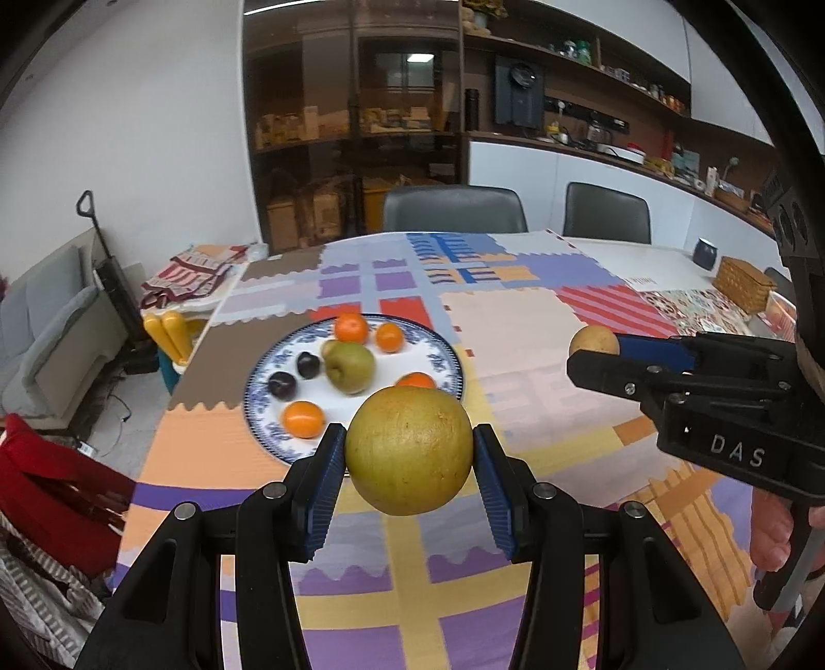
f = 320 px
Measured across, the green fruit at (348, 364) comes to 4.6cm.
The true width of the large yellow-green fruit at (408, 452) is 4.5cm.
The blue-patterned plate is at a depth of 33.9cm.
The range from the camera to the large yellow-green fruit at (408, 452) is 9.9cm.
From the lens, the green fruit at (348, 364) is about 27.7cm away.
